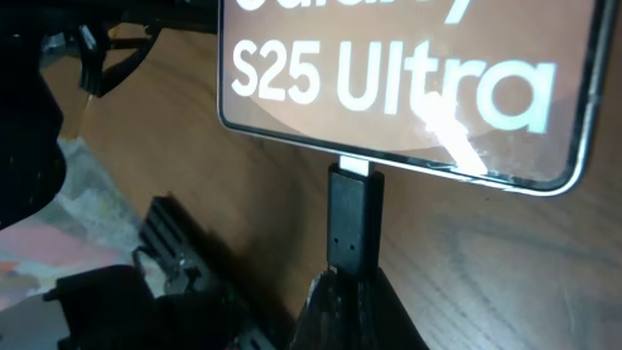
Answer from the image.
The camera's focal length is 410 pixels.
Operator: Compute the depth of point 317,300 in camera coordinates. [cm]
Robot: Depth: 8 cm.
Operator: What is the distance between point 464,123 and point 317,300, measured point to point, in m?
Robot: 0.04 m
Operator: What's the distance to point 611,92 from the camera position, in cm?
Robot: Maybe 24 cm.
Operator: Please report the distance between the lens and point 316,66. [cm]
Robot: The camera is 9 cm from point 316,66.
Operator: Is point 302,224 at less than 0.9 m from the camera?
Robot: Yes.
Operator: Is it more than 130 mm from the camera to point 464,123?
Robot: No.
